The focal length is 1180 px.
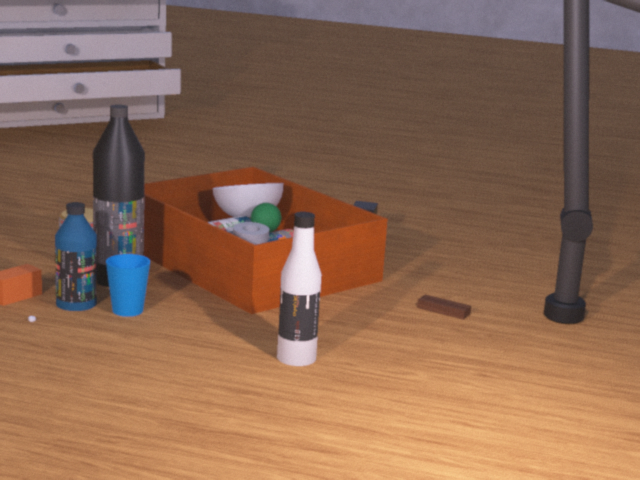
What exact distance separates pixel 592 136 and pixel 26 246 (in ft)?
5.912

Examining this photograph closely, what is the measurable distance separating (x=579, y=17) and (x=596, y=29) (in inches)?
128.39

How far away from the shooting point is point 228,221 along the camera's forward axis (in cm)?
219.5

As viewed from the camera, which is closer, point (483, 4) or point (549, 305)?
point (549, 305)

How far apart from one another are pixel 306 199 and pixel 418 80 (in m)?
1.874

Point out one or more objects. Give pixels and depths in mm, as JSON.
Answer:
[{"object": "ball", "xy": [267, 215], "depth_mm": 2154}, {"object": "bottle", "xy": [118, 191], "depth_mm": 1997}]

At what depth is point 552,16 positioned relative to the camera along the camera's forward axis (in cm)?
502.6

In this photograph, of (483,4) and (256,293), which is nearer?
(256,293)

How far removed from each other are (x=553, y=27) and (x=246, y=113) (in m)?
2.094

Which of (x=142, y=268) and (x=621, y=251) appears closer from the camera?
(x=142, y=268)

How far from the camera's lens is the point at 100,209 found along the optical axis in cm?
201.5

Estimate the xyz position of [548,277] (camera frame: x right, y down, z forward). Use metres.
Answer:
(0.432, 0.071, 2.233)

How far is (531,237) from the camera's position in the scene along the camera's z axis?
2461 mm

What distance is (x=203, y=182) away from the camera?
91.71 inches

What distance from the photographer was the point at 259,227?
2.135 m

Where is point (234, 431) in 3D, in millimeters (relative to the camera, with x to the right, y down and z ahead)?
(-114, 256, 1581)

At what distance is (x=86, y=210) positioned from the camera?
92.27 inches

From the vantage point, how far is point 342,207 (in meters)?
2.204
